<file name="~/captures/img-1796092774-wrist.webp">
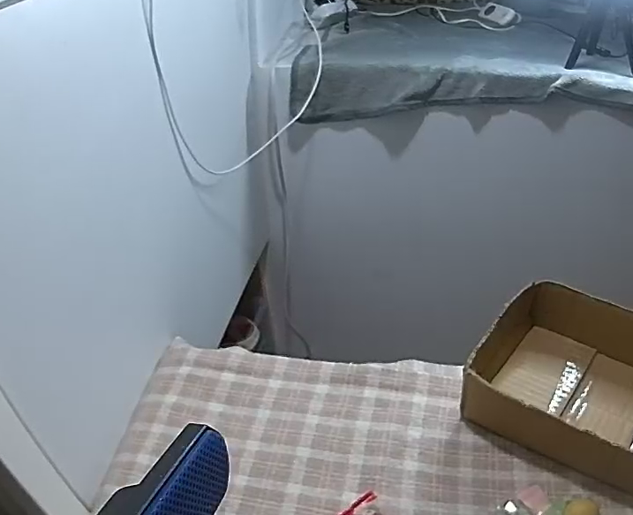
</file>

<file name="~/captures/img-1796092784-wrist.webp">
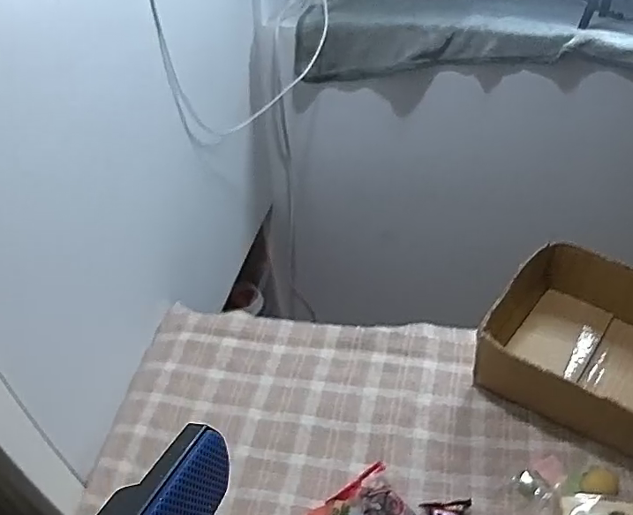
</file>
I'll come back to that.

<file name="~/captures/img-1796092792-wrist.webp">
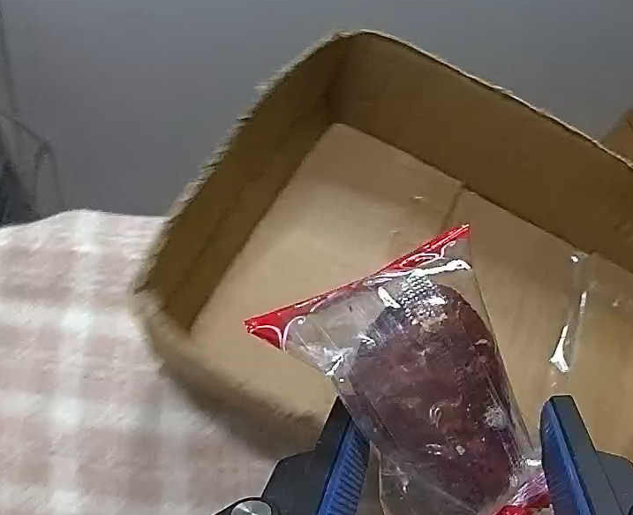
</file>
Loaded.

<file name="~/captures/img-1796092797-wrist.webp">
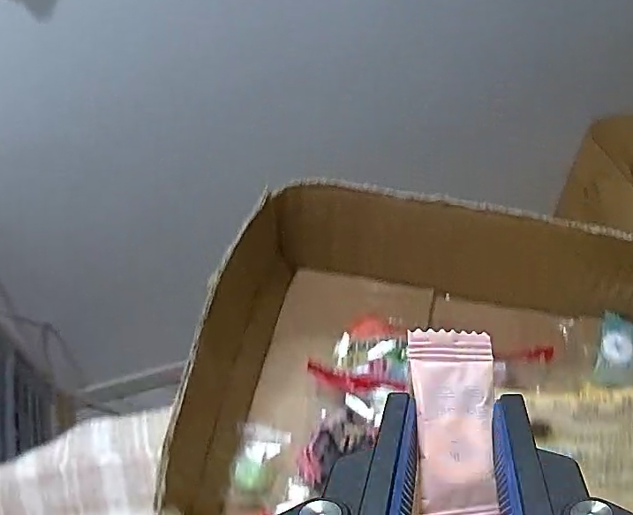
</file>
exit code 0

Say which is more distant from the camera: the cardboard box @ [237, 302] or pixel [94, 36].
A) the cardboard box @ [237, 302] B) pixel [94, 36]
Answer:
B)
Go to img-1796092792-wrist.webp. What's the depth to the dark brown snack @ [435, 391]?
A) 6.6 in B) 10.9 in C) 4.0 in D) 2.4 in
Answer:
C)
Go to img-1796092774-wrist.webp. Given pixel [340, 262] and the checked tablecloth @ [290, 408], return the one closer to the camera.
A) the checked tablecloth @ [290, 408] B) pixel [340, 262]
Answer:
A)
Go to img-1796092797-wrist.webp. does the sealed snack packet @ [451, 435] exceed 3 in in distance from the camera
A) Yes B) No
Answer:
A)
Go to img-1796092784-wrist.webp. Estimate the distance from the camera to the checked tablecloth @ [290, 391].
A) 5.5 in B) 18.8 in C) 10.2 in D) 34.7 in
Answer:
B)
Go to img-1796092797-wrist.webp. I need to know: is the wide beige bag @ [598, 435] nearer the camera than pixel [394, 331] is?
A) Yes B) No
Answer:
A)
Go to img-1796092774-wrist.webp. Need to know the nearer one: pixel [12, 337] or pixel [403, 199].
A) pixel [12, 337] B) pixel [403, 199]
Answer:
A)
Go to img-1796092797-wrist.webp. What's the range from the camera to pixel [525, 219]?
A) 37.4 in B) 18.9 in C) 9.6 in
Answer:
C)
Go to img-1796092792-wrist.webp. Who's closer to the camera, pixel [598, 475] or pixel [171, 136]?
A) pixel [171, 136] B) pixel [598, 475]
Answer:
B)
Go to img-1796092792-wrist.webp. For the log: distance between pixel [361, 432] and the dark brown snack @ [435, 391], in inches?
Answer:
0.7 in.
